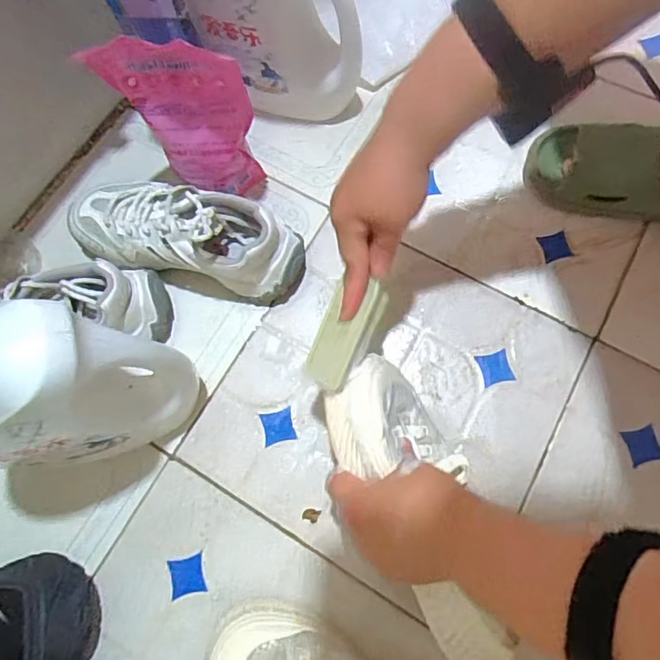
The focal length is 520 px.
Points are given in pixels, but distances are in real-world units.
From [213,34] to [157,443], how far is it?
0.407 metres

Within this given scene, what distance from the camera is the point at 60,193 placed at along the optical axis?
592 mm

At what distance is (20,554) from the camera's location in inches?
19.99

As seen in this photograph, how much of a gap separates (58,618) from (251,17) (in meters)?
0.537

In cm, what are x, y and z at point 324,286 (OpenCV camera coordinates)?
(-0.5, -4.8, 54.8)

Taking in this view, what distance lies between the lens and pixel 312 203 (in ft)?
1.886

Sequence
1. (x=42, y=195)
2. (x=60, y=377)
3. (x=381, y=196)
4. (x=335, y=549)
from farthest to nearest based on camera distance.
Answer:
1. (x=42, y=195)
2. (x=335, y=549)
3. (x=381, y=196)
4. (x=60, y=377)

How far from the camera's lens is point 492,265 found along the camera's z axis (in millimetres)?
543

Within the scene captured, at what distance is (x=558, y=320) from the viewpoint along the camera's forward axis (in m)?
0.522

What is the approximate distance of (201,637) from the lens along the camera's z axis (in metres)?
0.474

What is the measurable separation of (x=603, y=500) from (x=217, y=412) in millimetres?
363

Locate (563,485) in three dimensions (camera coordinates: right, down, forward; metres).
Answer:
(0.211, 0.138, 0.485)

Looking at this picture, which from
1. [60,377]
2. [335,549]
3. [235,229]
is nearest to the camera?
[60,377]

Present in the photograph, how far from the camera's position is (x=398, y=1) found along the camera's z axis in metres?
0.596

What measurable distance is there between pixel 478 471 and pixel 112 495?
13.45 inches

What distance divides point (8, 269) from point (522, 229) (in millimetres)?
558

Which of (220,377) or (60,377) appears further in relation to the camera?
(220,377)

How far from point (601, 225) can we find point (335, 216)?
1.104 feet

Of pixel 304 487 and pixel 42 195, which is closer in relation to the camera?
pixel 304 487

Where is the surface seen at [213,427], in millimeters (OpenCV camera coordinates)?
(-112, 92, 518)

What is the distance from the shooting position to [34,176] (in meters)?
0.556

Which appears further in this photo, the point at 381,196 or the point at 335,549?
the point at 335,549

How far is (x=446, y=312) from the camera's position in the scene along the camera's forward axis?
1.746ft
